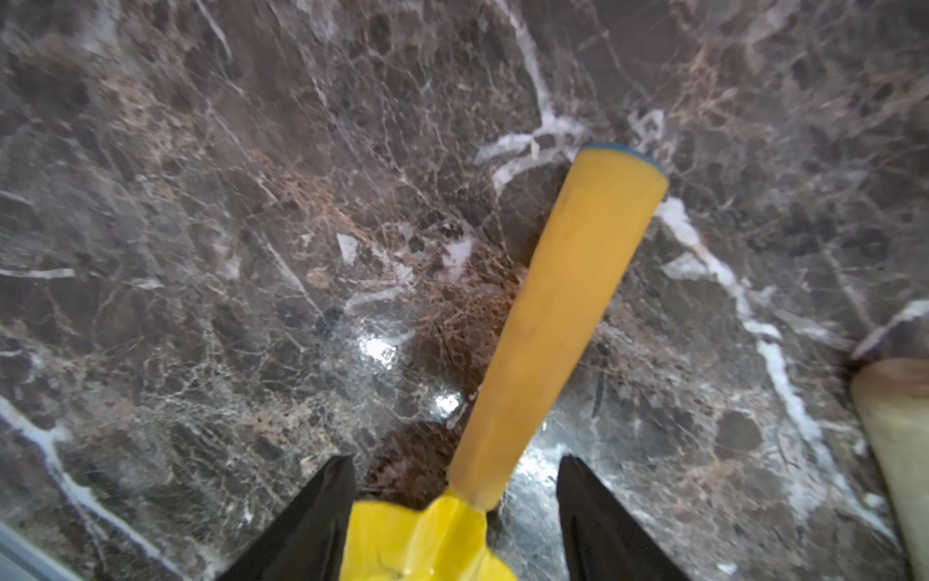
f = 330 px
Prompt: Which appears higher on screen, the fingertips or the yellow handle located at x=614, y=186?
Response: The yellow handle located at x=614, y=186.

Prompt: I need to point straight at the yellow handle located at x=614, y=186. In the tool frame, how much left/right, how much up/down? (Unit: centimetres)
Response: Right 4.1 centimeters, up 7.2 centimeters.

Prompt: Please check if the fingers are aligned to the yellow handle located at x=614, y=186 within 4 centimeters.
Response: No.

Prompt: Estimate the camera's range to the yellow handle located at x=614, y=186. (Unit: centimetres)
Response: About 8.3 centimeters.

